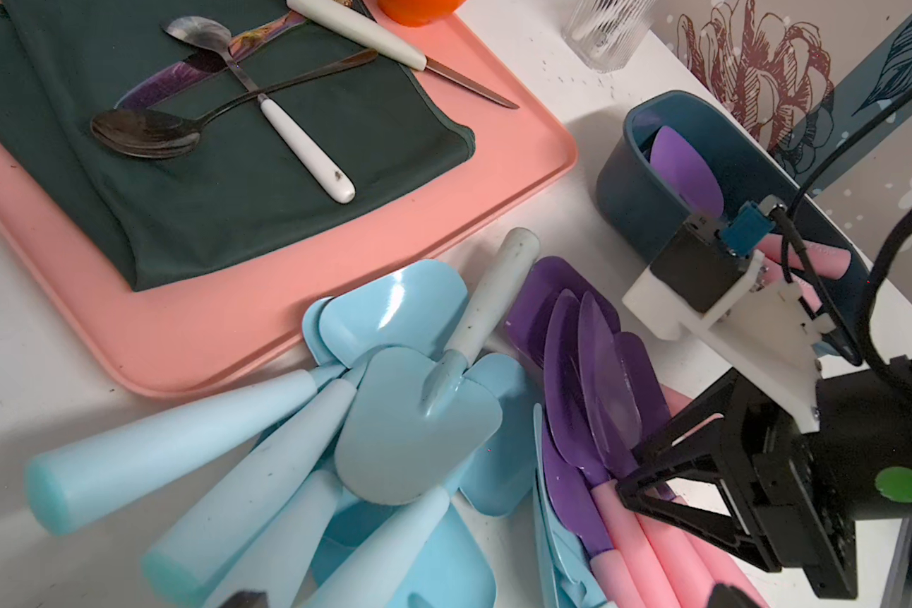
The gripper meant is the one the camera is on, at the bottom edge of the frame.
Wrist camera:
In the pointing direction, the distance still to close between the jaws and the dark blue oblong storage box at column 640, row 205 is 12.6 in.
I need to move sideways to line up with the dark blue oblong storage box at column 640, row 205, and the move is 4.8 in right.
